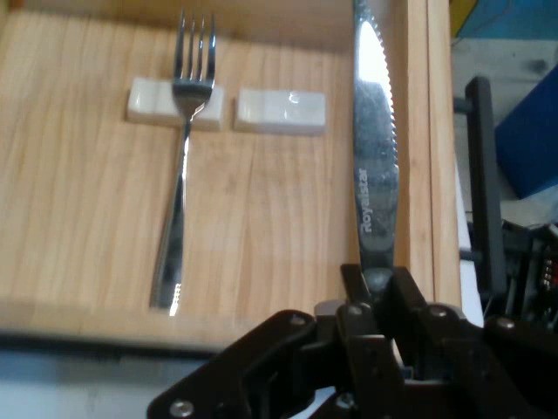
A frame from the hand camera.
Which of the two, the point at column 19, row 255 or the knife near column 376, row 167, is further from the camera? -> the point at column 19, row 255
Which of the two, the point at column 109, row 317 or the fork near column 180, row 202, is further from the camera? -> the fork near column 180, row 202
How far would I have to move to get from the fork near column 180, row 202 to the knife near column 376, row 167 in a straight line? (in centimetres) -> 25.9 centimetres
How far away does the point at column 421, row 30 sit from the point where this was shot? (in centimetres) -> 39.5 centimetres
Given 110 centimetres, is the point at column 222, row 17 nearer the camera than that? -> yes
